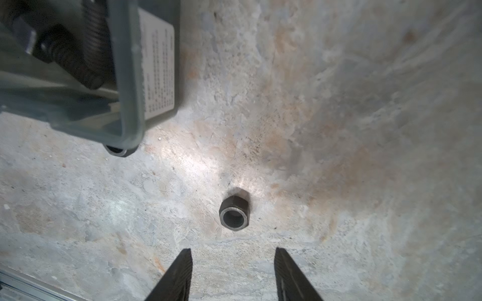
- What move, in centimetres along the camera axes (x right, y down, z forward), would bring the gripper's fingertips exactly to the white printed label?
= (-3.1, -10.3, -2.3)
- The black nut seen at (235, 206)'s position minus the fingertip position, in camera axes x right, y down, z forward, units of centimetres: what is it?
= (0.2, -2.2, 2.0)
